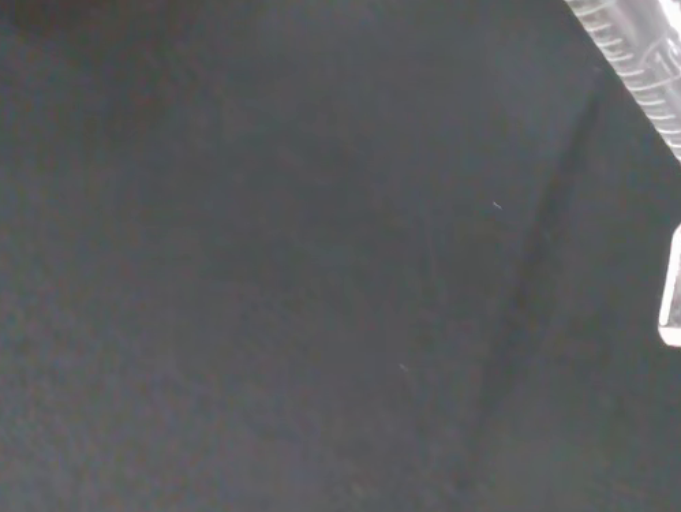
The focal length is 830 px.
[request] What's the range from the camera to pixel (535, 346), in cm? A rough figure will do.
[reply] 29 centimetres
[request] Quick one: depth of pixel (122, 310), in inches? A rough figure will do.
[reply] 11 inches
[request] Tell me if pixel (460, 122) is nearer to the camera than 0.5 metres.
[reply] yes
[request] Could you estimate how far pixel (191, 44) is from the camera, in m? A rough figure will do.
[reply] 0.29 metres
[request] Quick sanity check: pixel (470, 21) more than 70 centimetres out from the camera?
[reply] no
